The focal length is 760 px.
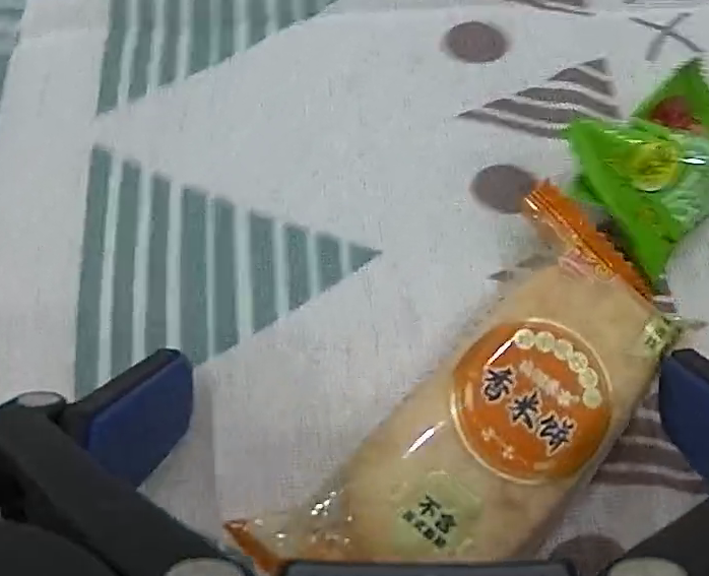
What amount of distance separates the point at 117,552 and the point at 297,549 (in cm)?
6.3

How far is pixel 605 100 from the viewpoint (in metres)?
0.192

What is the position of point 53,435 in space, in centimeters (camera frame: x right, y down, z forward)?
(-3.9, 2.0, 9.0)

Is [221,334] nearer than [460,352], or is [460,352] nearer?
[460,352]

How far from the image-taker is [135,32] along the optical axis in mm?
201

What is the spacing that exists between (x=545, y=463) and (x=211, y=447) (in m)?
0.069

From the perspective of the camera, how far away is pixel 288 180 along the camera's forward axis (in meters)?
0.183

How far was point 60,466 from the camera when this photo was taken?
83 mm

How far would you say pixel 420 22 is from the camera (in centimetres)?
20.1

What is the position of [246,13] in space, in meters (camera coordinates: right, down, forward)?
(-0.032, -0.077, 0.203)

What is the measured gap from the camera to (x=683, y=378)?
0.421 ft

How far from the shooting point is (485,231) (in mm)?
178

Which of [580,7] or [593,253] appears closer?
[593,253]

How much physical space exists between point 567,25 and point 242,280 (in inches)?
4.62

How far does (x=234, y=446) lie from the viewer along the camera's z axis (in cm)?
15.7

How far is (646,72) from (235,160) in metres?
0.116

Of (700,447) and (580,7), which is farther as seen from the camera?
(580,7)

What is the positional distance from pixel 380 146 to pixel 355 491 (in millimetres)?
90

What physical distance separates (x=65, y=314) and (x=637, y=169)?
0.136m

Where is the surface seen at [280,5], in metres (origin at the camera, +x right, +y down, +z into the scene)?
(-0.022, -0.080, 0.204)

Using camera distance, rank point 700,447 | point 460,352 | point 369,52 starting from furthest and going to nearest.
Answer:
1. point 369,52
2. point 460,352
3. point 700,447

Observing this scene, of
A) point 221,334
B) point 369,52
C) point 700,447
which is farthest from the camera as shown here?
point 369,52

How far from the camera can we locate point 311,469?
155 millimetres
